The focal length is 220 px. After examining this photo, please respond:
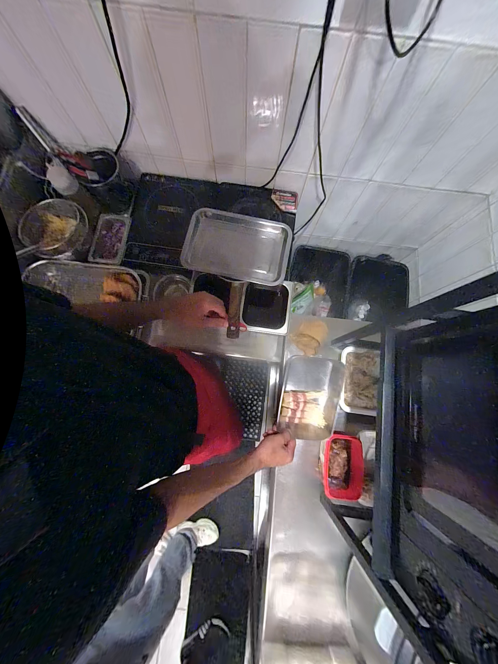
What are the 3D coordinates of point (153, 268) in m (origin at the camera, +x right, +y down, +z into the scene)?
(-0.319, -0.213, 0.754)

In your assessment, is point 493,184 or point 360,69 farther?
point 493,184

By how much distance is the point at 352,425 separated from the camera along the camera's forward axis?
0.753 m

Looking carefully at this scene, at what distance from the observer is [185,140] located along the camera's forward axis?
715 millimetres

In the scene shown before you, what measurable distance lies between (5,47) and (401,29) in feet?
3.097

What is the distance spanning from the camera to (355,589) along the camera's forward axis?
66.5cm

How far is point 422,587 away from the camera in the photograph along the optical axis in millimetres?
320

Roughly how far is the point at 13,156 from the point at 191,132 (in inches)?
21.15

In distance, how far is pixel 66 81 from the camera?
24.69 inches

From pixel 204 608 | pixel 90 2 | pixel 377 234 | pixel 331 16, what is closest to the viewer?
pixel 331 16

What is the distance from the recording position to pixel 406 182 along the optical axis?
723mm

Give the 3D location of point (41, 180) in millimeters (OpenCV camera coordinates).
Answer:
(-658, -478, 710)

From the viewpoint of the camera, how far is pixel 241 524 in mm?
1422

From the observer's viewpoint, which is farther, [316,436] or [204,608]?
[204,608]

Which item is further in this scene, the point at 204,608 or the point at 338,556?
the point at 204,608

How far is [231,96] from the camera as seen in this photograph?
579mm

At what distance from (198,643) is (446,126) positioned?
2484mm

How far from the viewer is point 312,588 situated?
2.320 feet

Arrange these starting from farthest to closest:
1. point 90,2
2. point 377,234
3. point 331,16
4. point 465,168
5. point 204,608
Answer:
point 204,608 → point 377,234 → point 465,168 → point 90,2 → point 331,16

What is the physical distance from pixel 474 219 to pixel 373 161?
1.650 ft

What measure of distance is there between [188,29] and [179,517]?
38.44 inches

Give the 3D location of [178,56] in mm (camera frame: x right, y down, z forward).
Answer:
(-163, -635, 518)

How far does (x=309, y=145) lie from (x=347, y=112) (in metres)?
0.117
